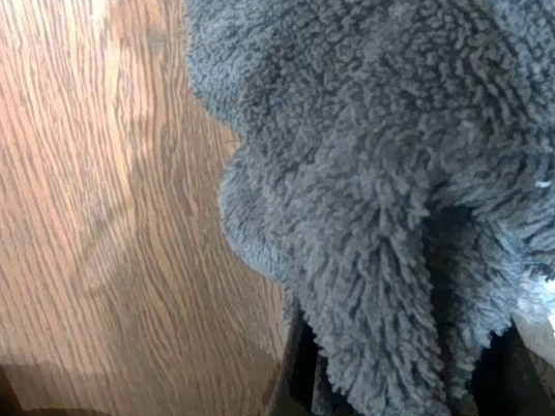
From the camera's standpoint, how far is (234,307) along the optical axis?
0.516 metres

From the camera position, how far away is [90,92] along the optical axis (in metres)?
0.464

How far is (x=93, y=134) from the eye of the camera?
1.555ft

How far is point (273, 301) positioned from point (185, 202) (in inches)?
3.99

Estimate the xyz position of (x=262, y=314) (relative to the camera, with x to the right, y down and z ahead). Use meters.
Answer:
(-0.012, 0.082, 0.515)

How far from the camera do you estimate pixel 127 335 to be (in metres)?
0.533

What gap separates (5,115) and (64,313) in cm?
15.7

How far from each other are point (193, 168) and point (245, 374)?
0.176 meters

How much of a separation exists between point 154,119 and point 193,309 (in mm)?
150

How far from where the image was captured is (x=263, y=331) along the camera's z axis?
0.522m

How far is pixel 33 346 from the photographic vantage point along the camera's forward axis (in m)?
0.543

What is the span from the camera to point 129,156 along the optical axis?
478 millimetres

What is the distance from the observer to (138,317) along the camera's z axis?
1.725 feet

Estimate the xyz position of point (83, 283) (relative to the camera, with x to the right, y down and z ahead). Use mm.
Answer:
(-148, 57, 518)

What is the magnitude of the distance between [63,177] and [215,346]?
172 millimetres

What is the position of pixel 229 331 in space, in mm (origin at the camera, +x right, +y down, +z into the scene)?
(-38, 97, 524)

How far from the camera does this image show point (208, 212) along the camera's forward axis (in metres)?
0.490
